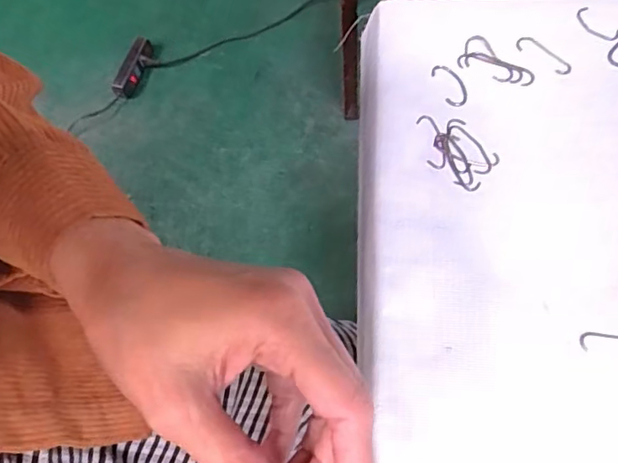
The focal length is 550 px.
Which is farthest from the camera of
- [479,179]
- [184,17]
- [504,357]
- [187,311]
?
[184,17]

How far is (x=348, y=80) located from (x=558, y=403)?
106.7cm

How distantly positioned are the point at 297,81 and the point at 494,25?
106.4cm

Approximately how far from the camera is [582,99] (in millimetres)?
364

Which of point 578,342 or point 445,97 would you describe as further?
point 445,97

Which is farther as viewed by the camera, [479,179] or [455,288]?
[479,179]

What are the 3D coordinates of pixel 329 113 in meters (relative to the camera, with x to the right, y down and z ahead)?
(0.051, -0.294, 1.362)

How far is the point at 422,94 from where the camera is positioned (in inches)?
14.66

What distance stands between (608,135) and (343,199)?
913mm

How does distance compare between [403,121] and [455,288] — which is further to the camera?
[403,121]

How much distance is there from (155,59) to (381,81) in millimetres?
1230

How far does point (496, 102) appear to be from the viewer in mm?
367

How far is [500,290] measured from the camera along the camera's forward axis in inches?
12.17

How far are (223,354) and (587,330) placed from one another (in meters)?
0.216

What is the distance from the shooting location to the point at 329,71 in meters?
1.395

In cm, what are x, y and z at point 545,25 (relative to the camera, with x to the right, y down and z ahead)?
(17.0, -14.8, 39.2)

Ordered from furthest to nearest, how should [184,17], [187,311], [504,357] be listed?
1. [184,17]
2. [504,357]
3. [187,311]

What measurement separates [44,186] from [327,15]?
4.732 feet

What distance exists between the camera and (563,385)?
291 millimetres

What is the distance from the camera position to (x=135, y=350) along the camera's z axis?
184 millimetres

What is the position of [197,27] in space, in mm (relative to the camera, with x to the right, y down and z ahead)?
(-334, -614, 1638)

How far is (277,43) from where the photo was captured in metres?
1.503

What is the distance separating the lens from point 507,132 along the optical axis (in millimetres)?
355
